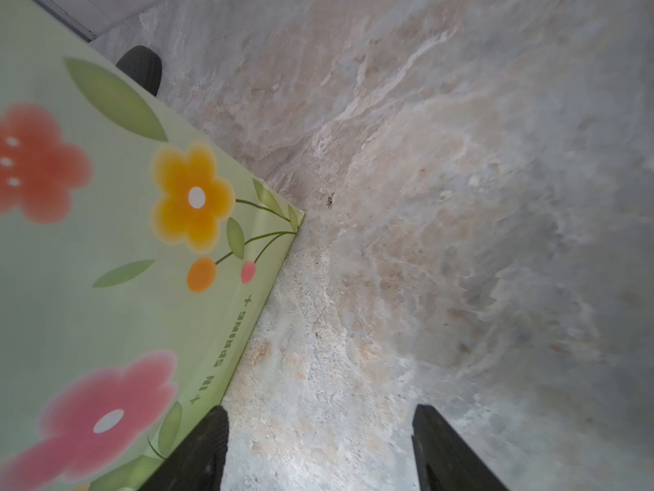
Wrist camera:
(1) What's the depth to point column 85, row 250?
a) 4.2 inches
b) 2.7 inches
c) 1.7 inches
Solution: a)
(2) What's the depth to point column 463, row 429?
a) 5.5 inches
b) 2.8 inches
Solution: a)
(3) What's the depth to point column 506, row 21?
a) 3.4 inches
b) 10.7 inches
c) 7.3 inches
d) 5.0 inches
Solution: c)
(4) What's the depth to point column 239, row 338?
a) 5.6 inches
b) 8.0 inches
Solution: b)
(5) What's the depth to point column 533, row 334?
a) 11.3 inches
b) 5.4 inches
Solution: b)
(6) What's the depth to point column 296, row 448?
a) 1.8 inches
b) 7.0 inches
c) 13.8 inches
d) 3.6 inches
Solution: b)
